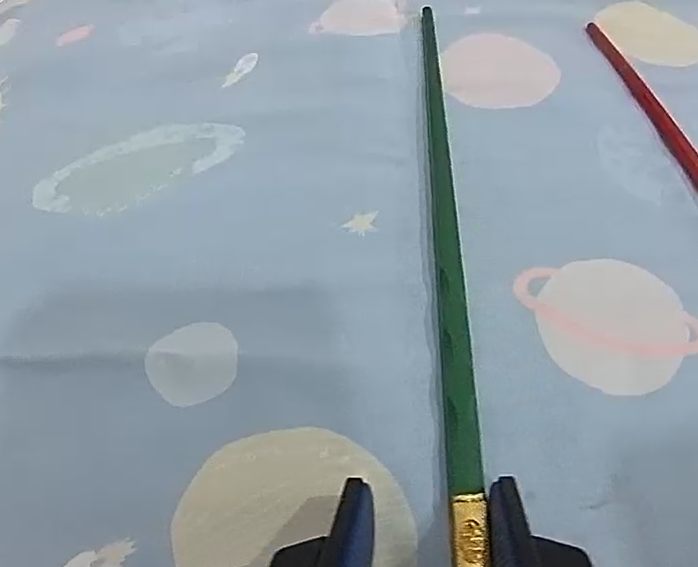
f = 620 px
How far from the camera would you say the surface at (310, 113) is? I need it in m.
0.204 m
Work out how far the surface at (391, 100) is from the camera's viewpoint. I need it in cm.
20.5 cm
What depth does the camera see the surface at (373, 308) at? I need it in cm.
15.4 cm
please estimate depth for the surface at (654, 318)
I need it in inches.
5.7 in
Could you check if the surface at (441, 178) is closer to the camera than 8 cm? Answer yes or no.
no
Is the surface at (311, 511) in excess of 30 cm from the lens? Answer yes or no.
no
